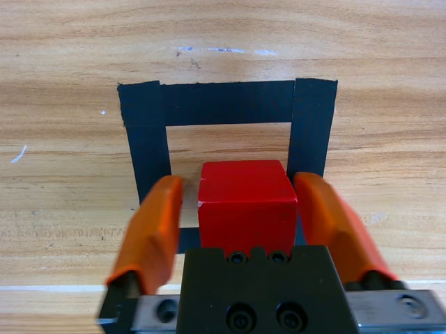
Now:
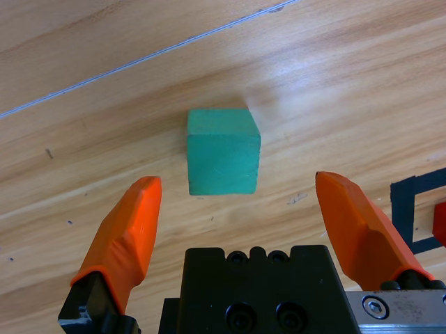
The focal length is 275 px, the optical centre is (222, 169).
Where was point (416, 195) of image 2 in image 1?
[168, 129]
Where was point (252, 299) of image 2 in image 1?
on the gripper
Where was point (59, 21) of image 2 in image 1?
out of view
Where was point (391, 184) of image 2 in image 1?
[120, 87]
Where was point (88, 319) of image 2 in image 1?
on the gripper
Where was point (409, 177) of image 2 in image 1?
[149, 80]
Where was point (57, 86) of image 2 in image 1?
out of view
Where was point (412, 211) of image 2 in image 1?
[167, 162]
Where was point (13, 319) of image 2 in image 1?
out of view
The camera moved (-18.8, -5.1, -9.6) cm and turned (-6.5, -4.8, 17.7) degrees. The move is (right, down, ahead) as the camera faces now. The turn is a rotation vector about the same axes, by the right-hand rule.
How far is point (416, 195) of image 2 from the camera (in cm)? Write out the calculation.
In image 1: (168, 129)
Lens distortion: small
Without the rotation = (168, 129) rotated by (6.5, 4.8, -17.7) degrees = (176, 113)
Disparity in x = 176 - 416 = -240 px
Pixels from centre = 176 - 222 = -46 px
Depth = (focal length · move right - pixels from centre · move ahead) / disparity = (275 · (-18.8) - (-46) · (-9.6)) / (-240) = (-5170 - 441.6) / (-240) = -5611.6 / (-240) = 23.4 cm
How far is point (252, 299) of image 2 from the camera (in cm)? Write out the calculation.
In image 1: it moves with the camera, so can't triangulate
Estimated depth ≈ 6.5 cm
